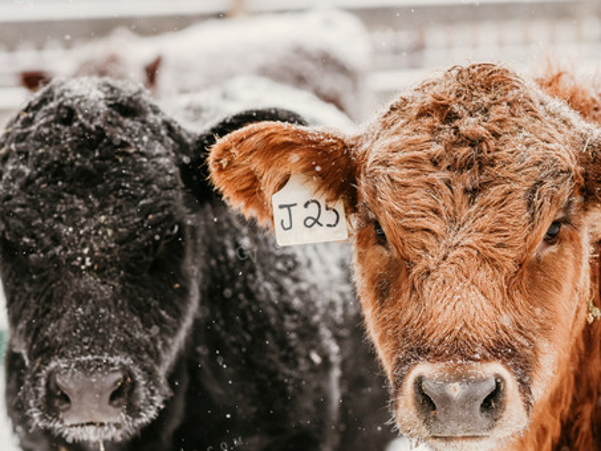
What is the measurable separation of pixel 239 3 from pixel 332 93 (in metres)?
4.57

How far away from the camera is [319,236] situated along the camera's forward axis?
2701mm

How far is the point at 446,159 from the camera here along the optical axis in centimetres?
231

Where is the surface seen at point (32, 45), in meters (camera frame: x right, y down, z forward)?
(-2.77, -1.86, 10.16)

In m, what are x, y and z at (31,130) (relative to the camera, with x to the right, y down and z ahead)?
(-0.86, -0.30, 3.13)

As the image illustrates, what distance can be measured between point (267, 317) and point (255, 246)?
1.00 ft

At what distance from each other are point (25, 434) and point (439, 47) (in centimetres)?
827

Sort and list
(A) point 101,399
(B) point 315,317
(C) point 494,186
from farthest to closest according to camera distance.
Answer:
1. (B) point 315,317
2. (A) point 101,399
3. (C) point 494,186

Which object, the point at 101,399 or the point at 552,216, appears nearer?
the point at 552,216

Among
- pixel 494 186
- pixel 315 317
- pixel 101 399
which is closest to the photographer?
pixel 494 186

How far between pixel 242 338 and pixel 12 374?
0.80 m

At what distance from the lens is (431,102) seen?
7.98ft

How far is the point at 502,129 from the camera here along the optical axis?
7.65 feet

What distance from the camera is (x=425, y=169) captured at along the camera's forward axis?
2323 millimetres

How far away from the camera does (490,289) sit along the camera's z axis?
219 cm

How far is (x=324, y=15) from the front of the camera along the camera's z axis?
24.8ft

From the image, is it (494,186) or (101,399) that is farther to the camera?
(101,399)

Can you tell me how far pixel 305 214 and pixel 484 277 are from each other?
26.0 inches

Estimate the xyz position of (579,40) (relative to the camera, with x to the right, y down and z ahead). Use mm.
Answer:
(3058, -2033, 10434)

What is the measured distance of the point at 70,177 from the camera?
9.80 feet

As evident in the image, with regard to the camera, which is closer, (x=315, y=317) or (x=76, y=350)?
(x=76, y=350)

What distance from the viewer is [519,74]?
99.6 inches

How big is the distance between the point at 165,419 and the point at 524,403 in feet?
4.76
